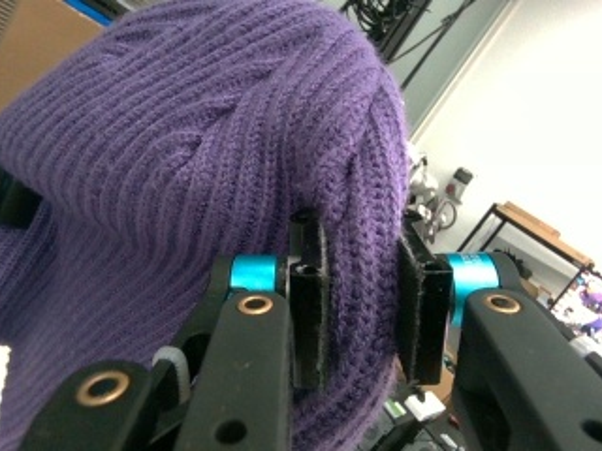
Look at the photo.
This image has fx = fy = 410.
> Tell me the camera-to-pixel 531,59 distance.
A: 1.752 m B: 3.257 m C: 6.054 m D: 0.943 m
B
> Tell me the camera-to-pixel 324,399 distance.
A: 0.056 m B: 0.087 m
B
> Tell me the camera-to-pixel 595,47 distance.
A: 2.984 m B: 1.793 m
A
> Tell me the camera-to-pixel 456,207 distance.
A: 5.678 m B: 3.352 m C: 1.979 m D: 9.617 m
B
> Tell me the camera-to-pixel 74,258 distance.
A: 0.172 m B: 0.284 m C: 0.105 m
A
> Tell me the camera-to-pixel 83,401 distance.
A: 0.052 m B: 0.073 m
A
